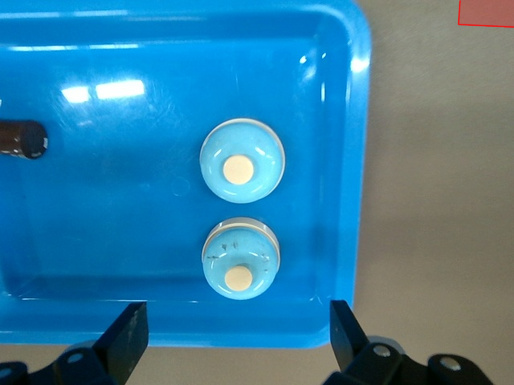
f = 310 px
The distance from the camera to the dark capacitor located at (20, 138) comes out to 0.222 m.
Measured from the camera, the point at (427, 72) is 0.225 m away.
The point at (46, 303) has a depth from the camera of 0.281 m.
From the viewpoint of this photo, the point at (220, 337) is 0.257 m away.
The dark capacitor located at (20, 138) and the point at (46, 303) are 0.154 m apart.
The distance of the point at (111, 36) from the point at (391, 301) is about 0.310 m.
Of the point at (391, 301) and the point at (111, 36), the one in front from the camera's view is the point at (111, 36).
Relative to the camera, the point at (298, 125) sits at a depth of 0.235 m.
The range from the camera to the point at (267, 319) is 0.264 m.
